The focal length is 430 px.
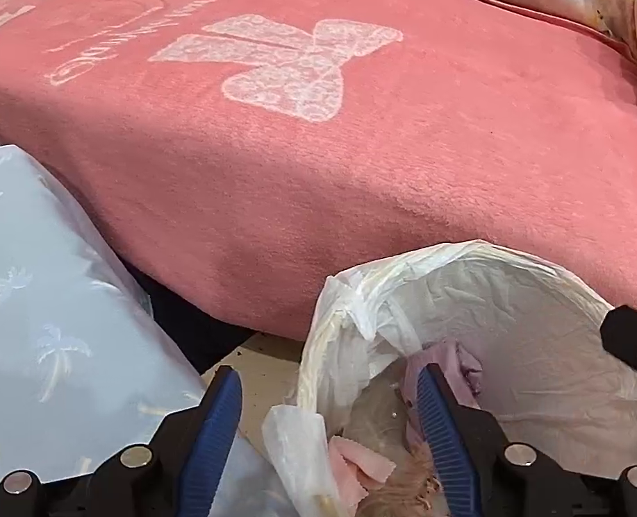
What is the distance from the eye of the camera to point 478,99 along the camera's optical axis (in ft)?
1.290

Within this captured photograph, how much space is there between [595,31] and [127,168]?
0.864m

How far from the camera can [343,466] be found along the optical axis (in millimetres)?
319

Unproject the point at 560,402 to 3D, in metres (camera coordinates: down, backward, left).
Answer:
(0.121, -0.303, -0.203)

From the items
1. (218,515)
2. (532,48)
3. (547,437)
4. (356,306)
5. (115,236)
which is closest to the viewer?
(218,515)

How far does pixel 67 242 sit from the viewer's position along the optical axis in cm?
27.8

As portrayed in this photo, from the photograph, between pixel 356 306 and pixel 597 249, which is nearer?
pixel 356 306

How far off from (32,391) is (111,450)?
64 millimetres

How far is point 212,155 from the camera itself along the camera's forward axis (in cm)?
33.0

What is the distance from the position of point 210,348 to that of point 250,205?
0.755ft

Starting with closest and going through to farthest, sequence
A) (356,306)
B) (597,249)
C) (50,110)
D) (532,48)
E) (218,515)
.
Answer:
(218,515) → (356,306) → (597,249) → (50,110) → (532,48)

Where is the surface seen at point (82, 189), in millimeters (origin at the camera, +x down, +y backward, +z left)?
(-79, -429, 269)

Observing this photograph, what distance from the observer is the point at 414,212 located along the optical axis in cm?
30.0

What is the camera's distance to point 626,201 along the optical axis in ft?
1.033

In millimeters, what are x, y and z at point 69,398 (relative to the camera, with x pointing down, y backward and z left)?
(78, -203, 141)

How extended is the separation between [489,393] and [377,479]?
139mm

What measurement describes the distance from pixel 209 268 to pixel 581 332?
0.339 m

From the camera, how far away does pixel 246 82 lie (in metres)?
0.350

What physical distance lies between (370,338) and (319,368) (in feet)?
0.134

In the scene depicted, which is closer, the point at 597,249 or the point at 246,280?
the point at 597,249

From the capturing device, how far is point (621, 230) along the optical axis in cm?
28.8

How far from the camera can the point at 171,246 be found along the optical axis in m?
0.424

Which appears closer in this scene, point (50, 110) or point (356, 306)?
point (356, 306)
